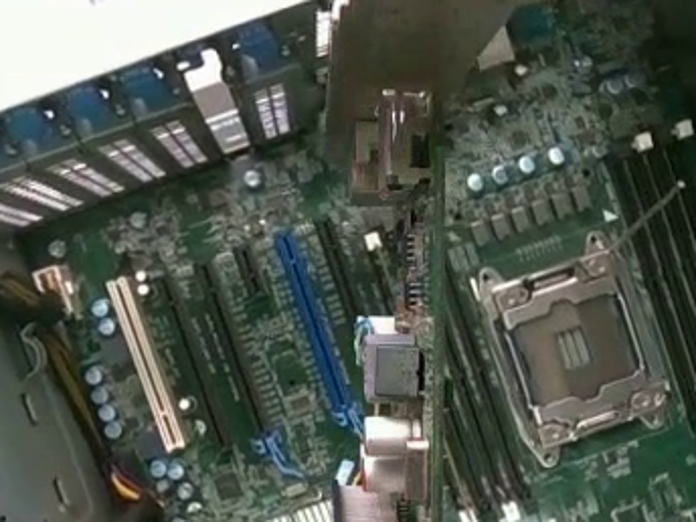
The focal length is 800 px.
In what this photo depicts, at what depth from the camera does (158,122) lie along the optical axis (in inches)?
11.56

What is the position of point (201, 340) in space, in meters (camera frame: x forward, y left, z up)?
(0.386, 0.072, -0.039)

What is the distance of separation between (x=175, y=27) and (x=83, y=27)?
0.027 metres

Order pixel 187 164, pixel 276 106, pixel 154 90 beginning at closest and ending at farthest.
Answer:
1. pixel 154 90
2. pixel 276 106
3. pixel 187 164

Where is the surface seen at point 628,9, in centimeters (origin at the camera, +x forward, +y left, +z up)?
(40.3, -13.6, 12.2)

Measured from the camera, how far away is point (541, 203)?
1.285ft

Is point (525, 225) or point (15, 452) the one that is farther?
point (525, 225)

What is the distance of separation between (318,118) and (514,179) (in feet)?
0.327

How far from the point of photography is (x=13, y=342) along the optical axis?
33.6cm

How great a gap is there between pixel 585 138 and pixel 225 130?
0.581ft

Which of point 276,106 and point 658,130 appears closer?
point 276,106

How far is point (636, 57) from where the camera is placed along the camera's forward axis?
402 millimetres

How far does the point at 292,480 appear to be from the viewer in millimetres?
383

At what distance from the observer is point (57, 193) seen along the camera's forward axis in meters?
0.339

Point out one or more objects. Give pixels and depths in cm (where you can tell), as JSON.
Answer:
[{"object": "empty CPU socket", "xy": [569, 342], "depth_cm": 39.2}, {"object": "thin board", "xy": [431, 516]}]

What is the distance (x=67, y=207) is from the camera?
0.370 metres

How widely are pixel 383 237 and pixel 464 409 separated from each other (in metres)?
0.093

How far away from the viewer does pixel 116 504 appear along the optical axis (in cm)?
36.8
